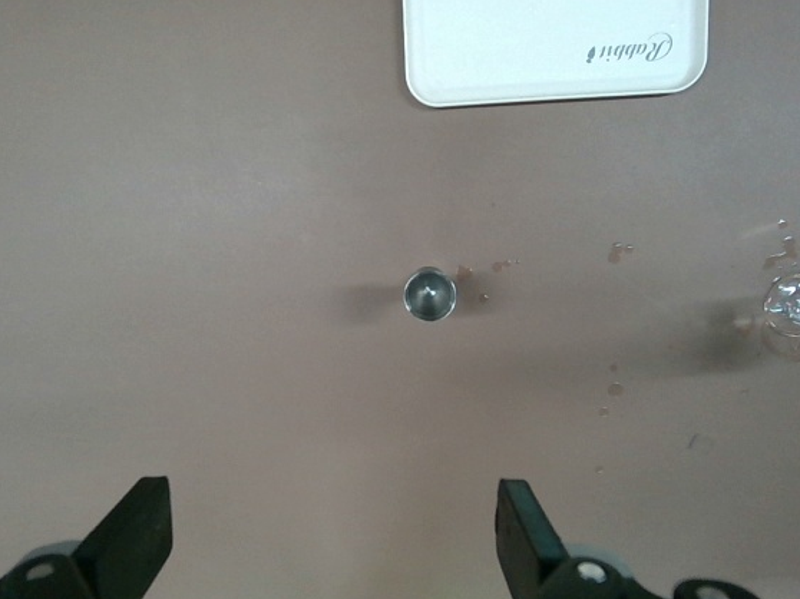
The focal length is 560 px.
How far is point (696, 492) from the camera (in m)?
0.639
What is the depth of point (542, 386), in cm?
63.2
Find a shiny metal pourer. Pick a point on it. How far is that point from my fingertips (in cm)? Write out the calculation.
Where the fingertips would meet: pixel (333, 512), depth ≈ 16.4 cm
Shiny metal pourer: pixel (429, 297), depth ≈ 59.0 cm
Ahead = object depth - fingertip depth = 59.0 - 16.4 = 42.6 cm
Right of the fingertips ≈ 7.5 cm
Down from the fingertips ≈ -6.8 cm
Total distance = √(ahead² + right² + down²) = √(42.6² + 7.5² + (-6.8)²) = 43.8 cm
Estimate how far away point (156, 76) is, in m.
0.603
